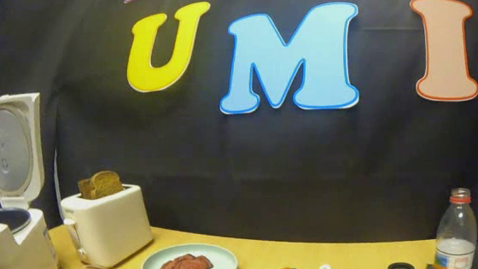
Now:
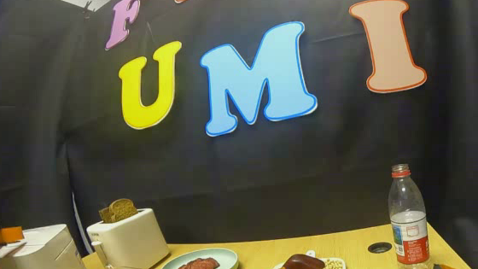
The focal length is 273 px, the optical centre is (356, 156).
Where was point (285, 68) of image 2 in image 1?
[328, 52]
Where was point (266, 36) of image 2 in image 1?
[311, 12]
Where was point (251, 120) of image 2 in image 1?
[276, 103]
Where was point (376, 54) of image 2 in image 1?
[431, 56]
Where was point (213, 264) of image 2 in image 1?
[206, 265]
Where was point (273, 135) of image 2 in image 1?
[299, 124]
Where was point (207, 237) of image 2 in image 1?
[199, 227]
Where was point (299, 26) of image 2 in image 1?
[351, 9]
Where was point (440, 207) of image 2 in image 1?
hidden
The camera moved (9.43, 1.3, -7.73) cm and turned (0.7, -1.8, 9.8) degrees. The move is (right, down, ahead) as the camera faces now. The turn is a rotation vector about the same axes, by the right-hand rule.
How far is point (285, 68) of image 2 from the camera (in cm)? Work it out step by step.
Match in image 1: (328, 52)
Lens distortion: too large to triangulate
Estimated depth ~ 66.0 cm
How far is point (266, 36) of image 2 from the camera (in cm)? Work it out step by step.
Match in image 1: (311, 12)
Lens distortion: too large to triangulate
Estimated depth ~ 65.9 cm
